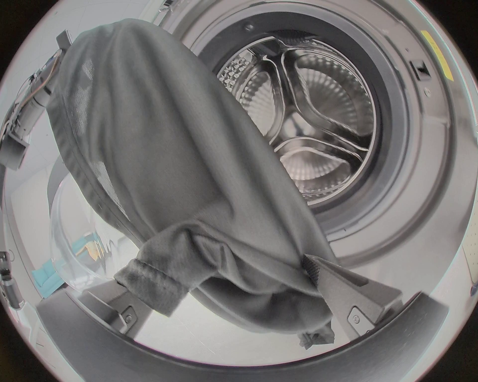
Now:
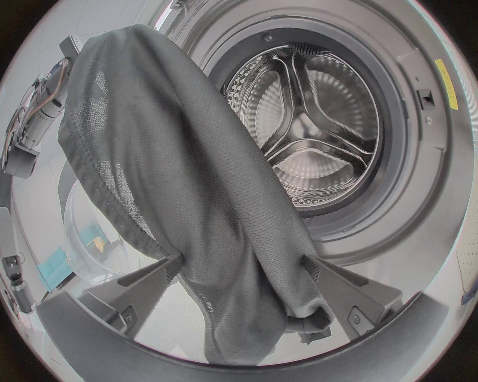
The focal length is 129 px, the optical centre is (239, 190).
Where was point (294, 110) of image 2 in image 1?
[285, 110]
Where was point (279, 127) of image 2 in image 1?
[271, 128]
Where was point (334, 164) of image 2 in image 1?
[329, 164]
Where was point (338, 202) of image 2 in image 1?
[336, 198]
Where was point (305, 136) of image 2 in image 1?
[298, 135]
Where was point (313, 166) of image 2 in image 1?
[308, 168]
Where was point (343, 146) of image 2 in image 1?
[338, 144]
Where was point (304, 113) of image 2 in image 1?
[296, 112]
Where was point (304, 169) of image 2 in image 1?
[299, 171]
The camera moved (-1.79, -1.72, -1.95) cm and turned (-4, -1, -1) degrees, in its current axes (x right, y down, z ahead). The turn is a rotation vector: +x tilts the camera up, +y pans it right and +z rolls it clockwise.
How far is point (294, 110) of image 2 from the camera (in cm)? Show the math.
Match in image 1: (285, 110)
Lens distortion: too large to triangulate
Estimated depth ≈ 34.3 cm
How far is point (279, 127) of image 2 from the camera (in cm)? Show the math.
Match in image 1: (271, 128)
Lens distortion: too large to triangulate
Estimated depth ≈ 39.8 cm
